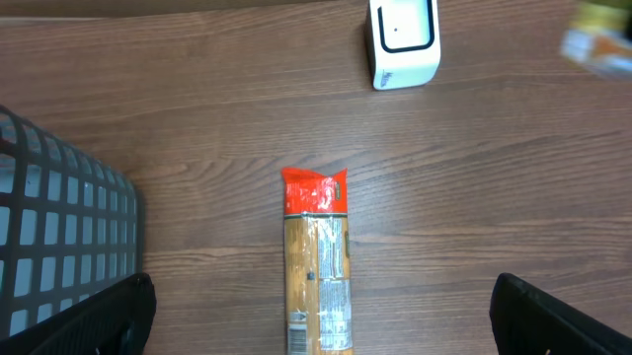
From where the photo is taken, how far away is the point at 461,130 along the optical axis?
0.475 metres

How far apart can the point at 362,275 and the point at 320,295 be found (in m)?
0.072

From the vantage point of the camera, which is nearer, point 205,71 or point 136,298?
point 136,298

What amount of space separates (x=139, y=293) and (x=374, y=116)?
433mm

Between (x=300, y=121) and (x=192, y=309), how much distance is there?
302 millimetres

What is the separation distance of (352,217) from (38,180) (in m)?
0.339

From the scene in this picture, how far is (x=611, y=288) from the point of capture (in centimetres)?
42.7

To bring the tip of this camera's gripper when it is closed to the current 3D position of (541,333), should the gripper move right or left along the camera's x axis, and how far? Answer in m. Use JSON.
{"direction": "right", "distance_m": 0.050}

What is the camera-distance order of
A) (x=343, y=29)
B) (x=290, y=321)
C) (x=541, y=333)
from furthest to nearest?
(x=343, y=29)
(x=290, y=321)
(x=541, y=333)

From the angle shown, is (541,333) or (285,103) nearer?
(541,333)

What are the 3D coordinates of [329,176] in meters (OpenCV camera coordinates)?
(0.015, -0.004, 0.463)

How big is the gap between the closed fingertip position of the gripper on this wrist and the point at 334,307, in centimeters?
32.3

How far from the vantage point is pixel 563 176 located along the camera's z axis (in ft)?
1.508

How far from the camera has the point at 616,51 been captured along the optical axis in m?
0.498

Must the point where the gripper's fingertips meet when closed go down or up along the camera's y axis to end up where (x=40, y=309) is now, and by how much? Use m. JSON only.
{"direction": "down", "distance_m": 0.067}

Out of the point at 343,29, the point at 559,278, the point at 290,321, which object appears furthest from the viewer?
the point at 343,29

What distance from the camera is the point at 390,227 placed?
0.448m

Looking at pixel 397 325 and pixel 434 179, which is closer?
pixel 397 325

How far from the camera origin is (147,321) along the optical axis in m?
0.094

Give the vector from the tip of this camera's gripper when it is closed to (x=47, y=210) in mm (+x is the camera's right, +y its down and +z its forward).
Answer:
(-219, -8, 163)

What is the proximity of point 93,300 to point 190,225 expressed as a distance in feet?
1.310

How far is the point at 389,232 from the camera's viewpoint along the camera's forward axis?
0.447m

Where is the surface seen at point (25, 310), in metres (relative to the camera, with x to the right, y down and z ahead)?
(-0.212, 0.095, 0.230)

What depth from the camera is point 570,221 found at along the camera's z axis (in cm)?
44.6

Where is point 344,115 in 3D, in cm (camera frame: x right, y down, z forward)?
(3.8, -9.4, 48.1)

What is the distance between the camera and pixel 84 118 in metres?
0.486

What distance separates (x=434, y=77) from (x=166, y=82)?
415 millimetres
